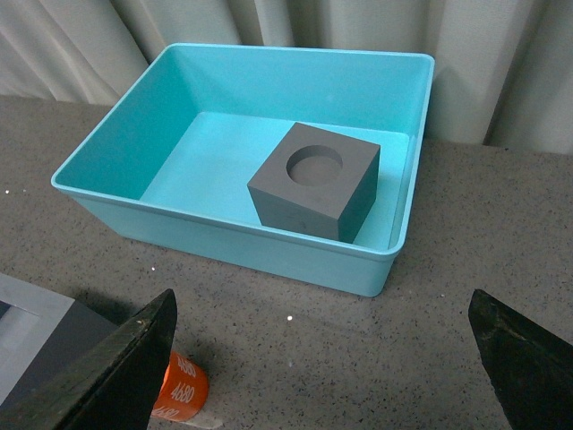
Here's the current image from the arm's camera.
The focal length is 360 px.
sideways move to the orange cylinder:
Left: 0.08 m
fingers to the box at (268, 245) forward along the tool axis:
0.16 m
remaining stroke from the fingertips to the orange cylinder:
0.08 m
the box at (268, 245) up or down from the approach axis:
Down
